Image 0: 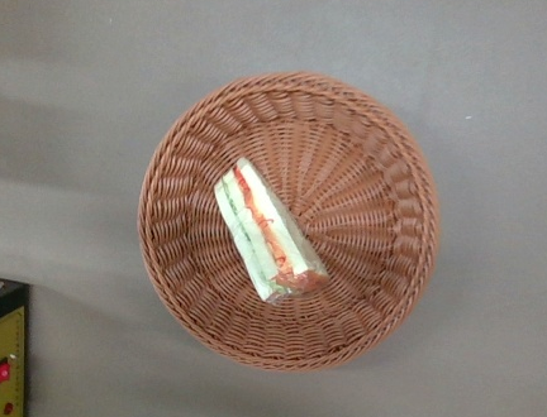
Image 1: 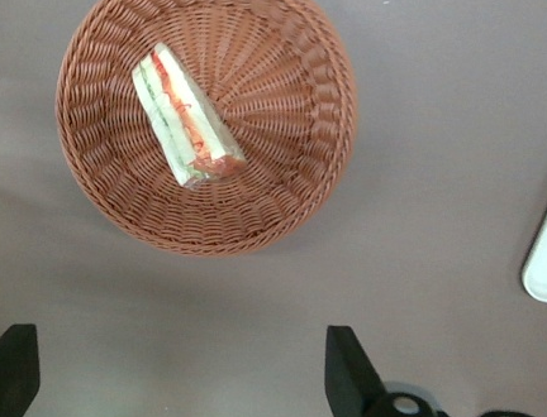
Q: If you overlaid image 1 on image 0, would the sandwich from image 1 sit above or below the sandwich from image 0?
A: above
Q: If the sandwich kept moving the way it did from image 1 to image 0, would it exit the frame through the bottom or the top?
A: the bottom
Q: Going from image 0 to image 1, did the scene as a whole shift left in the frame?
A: yes
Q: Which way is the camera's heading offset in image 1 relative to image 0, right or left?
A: right
